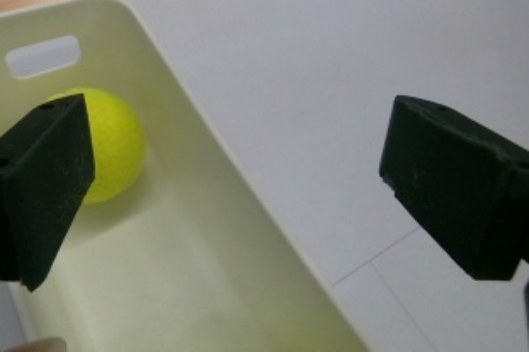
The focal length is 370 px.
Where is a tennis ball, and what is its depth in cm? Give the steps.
Pixel: (118, 135)
Opposite edges: (87, 89), (121, 191)
Size in the image = √((121 - 87)² + (191 - 89)²) = 108 px
Physical size ≈ 6.1 cm
Distance = focal length · physical size / size in the image = 370 · 6.1 / 108 = 20.9 cm
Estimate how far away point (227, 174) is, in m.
0.166
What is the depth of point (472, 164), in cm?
7.3
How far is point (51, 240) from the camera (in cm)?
8.0
